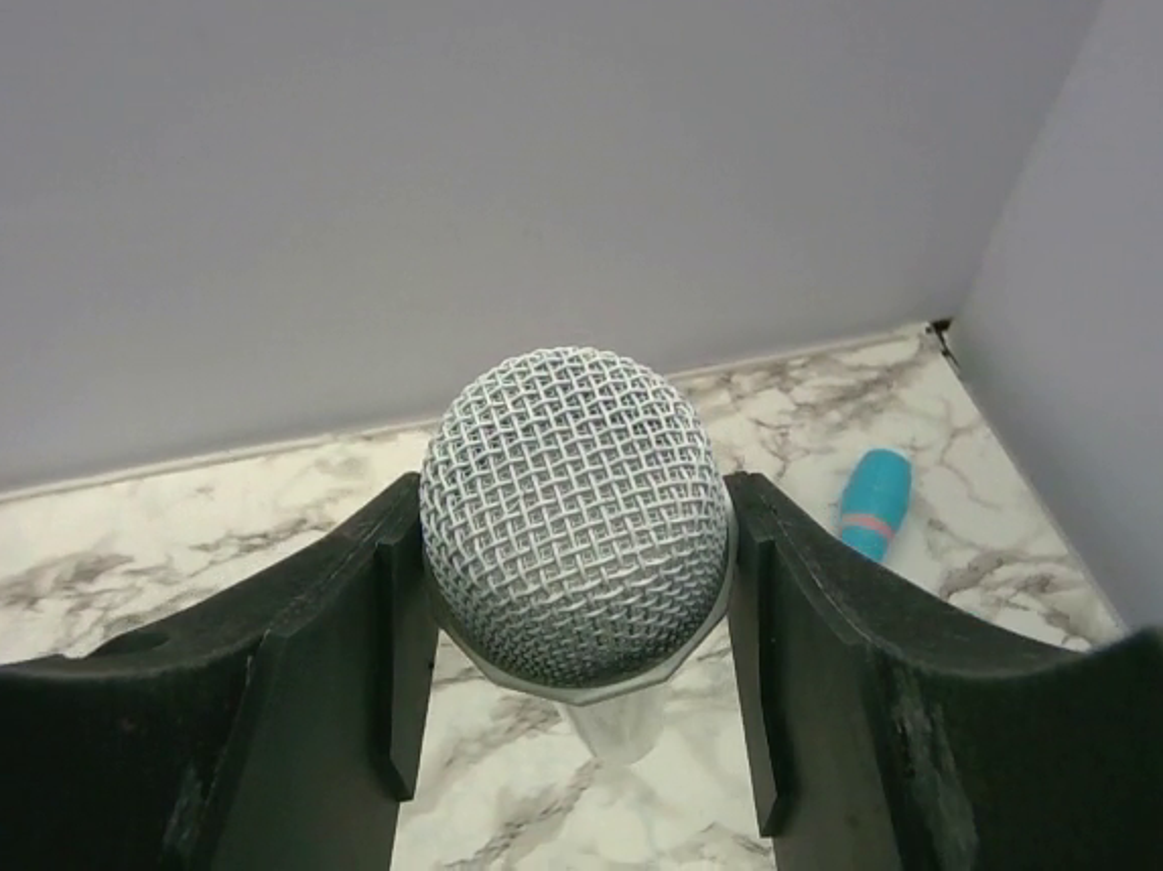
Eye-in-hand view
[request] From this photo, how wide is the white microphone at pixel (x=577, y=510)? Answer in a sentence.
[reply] To grasp the white microphone at pixel (x=577, y=510), the gripper must open about 5.2cm.
